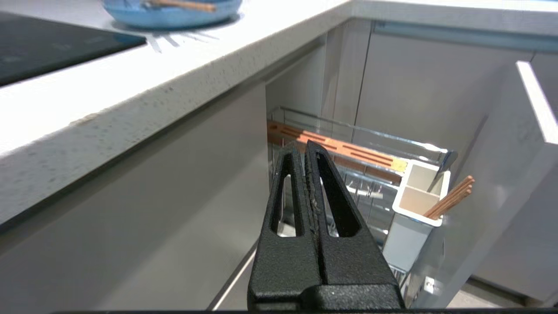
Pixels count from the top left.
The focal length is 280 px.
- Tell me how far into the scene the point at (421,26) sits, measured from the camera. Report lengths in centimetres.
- It's 58.4 cm away.
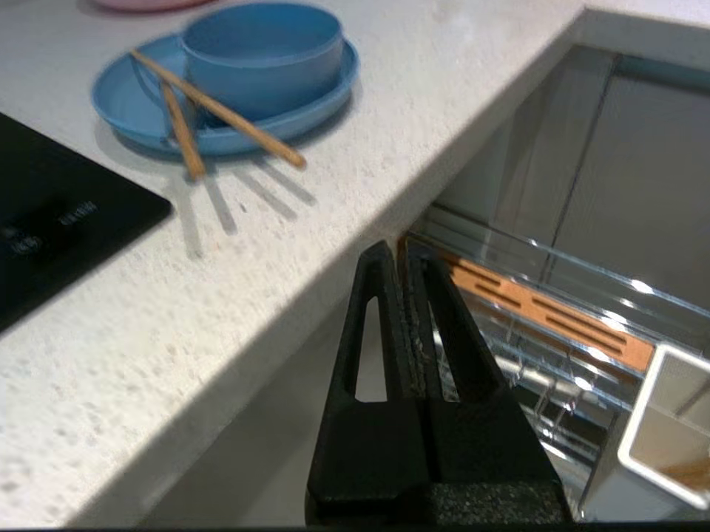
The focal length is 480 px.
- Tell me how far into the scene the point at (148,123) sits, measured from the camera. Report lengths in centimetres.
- It's 33.2 cm away.
